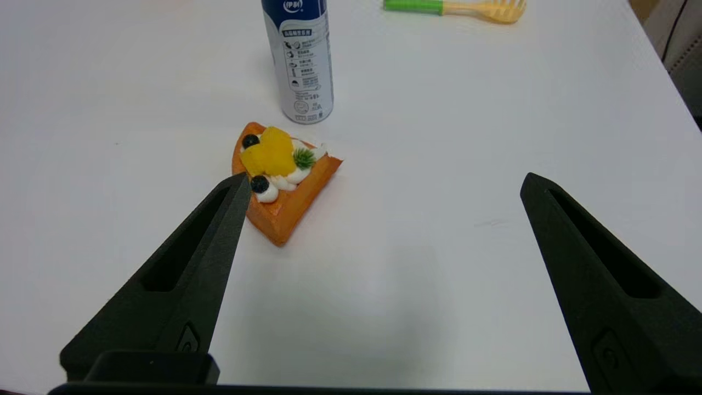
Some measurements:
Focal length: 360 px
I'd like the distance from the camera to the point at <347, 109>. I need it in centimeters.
33.5 centimeters
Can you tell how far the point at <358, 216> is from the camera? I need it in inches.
10.5 inches
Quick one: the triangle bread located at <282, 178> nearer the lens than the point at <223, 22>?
yep
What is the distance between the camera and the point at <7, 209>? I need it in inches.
11.0 inches
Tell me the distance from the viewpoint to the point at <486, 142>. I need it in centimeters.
30.7 centimeters
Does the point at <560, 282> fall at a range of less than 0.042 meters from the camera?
nope
